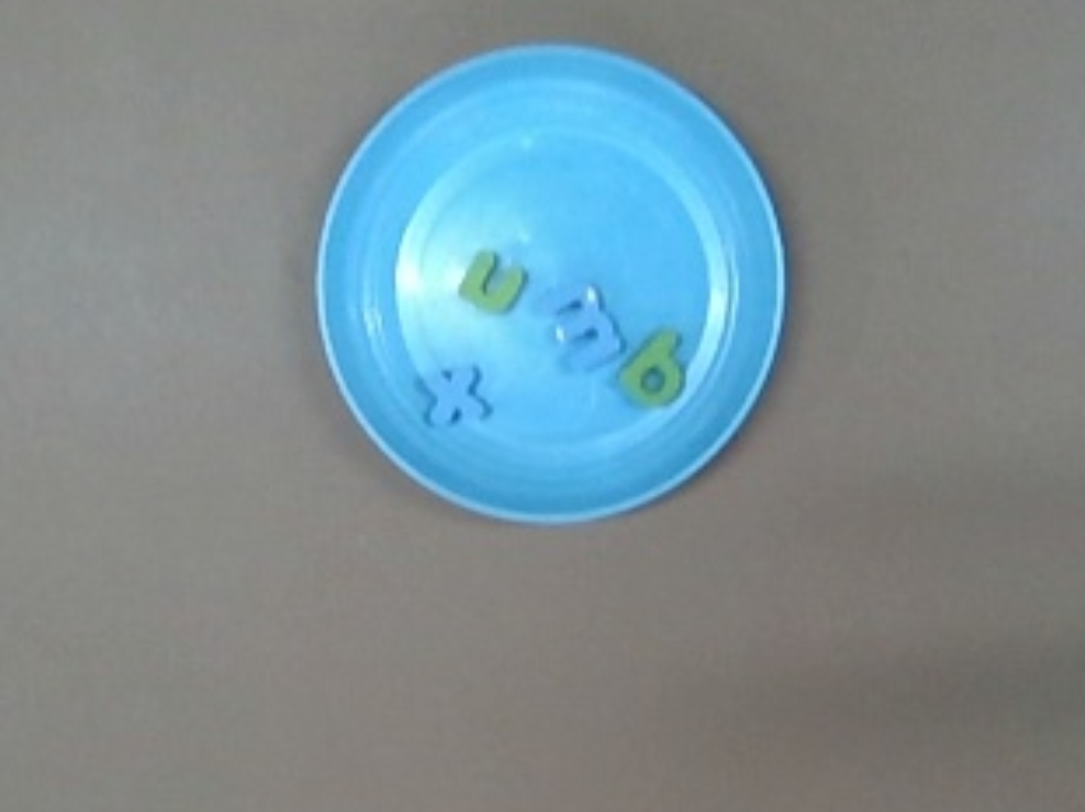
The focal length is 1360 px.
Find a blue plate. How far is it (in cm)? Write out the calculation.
Position in the image: (551, 152)
Edge pixels: (551, 47), (551, 523)
Size in pixels = 523 - 47 = 476 px
Physical size ≈ 20.0 cm
Depth = focal length * physical size / size in pixels = 1360 * 20.0 / 476 = 57.1 cm
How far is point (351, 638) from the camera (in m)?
0.629
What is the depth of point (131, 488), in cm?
62.0
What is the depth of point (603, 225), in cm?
59.2
